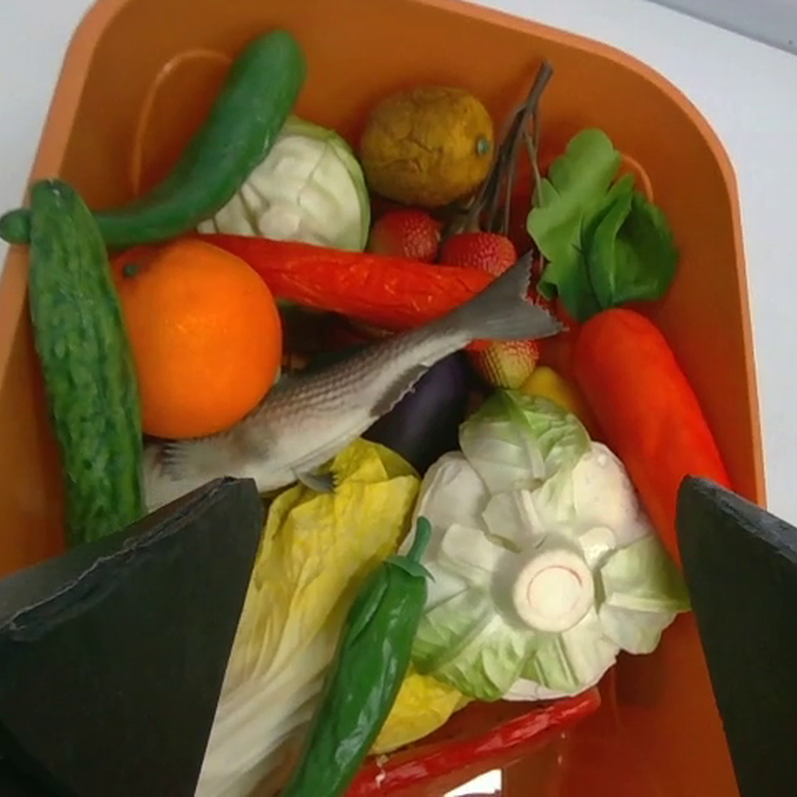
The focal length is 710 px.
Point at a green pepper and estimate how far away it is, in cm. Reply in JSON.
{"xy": [372, 664], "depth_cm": 24.7}
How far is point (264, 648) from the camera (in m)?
0.271
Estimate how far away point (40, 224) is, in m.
0.200
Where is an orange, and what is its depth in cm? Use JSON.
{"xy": [198, 334], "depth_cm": 24.7}
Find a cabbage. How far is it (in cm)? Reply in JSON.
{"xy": [545, 573], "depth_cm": 25.9}
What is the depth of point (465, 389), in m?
0.353
